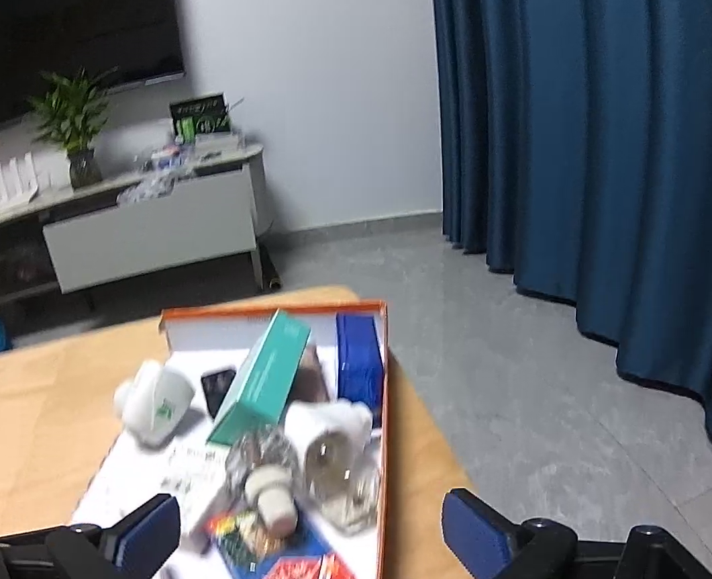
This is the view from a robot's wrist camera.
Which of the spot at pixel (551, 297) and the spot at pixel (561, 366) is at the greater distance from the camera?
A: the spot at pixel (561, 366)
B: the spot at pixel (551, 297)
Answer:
B: the spot at pixel (551, 297)
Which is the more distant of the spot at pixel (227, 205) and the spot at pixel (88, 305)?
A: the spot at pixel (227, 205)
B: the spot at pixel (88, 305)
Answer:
B: the spot at pixel (88, 305)
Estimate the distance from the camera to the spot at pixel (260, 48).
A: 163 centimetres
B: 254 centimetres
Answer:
A: 163 centimetres
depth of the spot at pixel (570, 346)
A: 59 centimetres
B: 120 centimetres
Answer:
B: 120 centimetres
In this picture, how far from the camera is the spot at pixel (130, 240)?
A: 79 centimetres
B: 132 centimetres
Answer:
B: 132 centimetres
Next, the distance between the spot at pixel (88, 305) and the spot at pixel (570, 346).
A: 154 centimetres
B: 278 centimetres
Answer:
A: 154 centimetres
